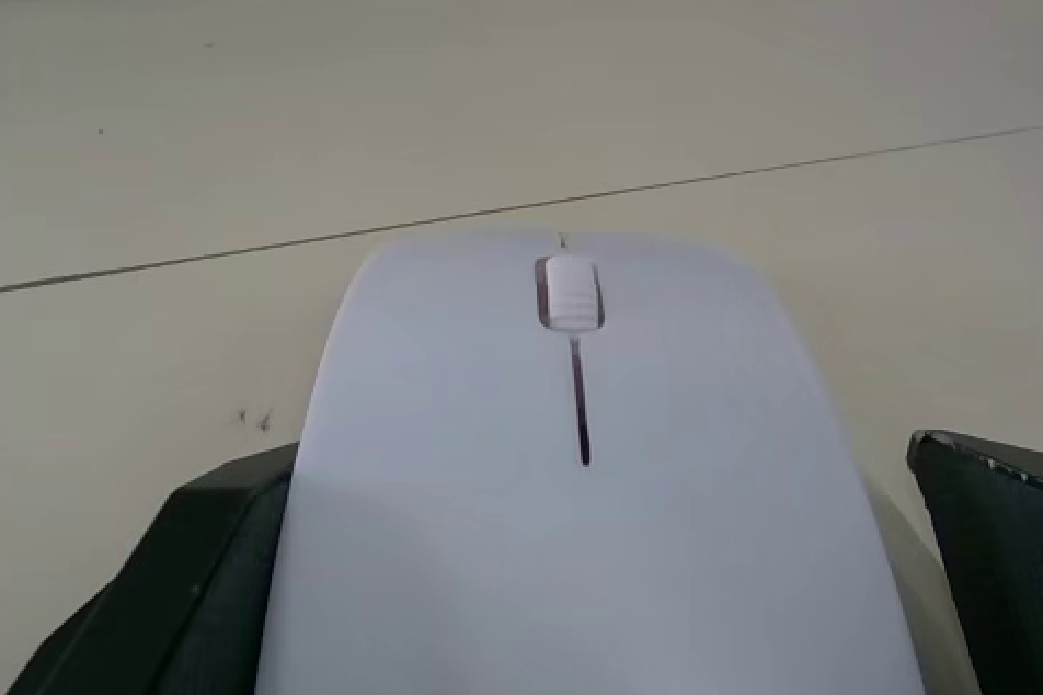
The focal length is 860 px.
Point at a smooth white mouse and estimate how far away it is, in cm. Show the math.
Location: (588, 665)
Edges: (274, 574), (890, 574)
Apparent size = 890 − 274 = 616 px
Physical size ≈ 5.6 cm
Distance from the camera = focal length × physical size / apparent size = 860 × 5.6 / 616 = 7.8 cm
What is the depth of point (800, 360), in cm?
9.9
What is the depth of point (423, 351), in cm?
9.8
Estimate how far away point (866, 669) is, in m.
0.073
